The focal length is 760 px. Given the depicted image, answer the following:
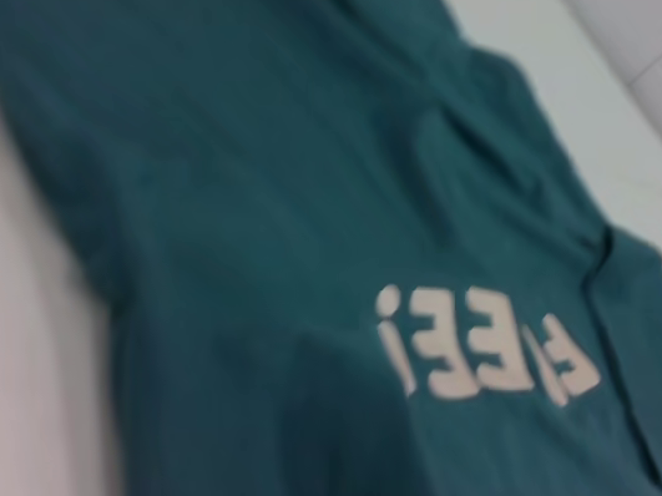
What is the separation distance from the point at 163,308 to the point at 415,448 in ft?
0.306

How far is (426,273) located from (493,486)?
106mm

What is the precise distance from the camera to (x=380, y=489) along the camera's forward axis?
24.7cm

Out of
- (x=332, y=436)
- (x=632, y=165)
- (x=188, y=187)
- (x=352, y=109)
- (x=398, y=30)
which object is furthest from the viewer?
(x=632, y=165)

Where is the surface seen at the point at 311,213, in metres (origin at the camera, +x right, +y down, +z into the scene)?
(-0.009, -0.016, 0.342)

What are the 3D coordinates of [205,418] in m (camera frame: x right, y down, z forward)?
(-0.038, 0.052, 0.233)

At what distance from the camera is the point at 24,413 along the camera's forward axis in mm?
209

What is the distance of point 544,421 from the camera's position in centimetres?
37.3

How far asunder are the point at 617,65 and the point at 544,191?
21.72 inches

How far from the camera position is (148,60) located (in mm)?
339

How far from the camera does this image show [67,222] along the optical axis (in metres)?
0.253

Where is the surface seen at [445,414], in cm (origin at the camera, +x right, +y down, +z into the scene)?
(4.9, 7.1, 32.7)

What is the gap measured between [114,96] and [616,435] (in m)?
0.306

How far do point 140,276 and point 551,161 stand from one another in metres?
0.410

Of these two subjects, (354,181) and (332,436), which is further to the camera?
(354,181)

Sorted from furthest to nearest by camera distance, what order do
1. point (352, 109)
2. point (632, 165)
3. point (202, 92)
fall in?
point (632, 165) → point (352, 109) → point (202, 92)

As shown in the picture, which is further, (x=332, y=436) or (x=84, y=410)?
(x=332, y=436)

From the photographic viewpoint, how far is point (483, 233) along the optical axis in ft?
1.469

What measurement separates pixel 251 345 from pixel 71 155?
8.9 centimetres

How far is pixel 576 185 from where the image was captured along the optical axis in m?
0.571

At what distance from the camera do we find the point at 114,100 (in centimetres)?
30.7

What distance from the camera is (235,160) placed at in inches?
13.01

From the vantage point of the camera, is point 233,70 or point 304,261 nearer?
point 304,261
